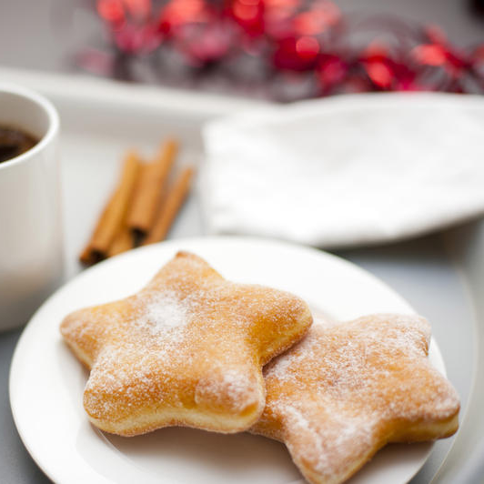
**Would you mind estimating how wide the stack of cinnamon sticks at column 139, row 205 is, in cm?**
3.7 centimeters

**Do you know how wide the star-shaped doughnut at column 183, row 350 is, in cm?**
9.2 centimeters

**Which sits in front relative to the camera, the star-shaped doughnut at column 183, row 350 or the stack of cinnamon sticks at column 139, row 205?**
the star-shaped doughnut

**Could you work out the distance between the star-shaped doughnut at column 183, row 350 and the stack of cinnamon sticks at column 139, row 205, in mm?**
160 millimeters

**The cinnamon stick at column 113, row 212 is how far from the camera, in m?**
0.560 meters

